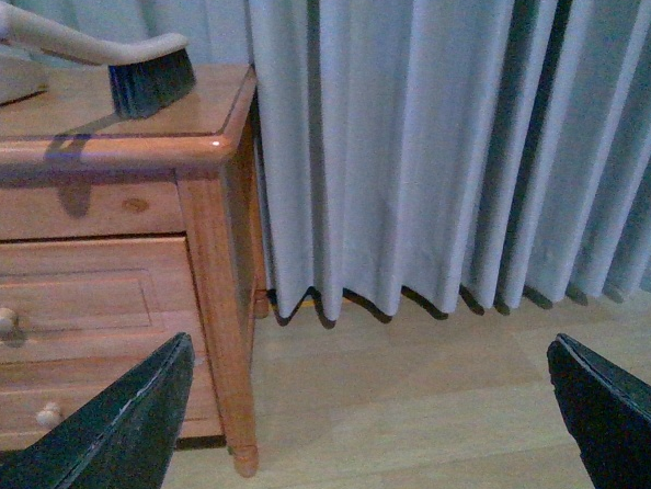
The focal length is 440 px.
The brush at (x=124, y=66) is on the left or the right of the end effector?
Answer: left
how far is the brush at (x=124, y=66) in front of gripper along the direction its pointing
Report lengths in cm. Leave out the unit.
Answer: 37.6
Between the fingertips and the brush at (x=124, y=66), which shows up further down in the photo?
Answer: the fingertips
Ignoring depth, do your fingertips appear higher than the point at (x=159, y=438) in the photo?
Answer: yes
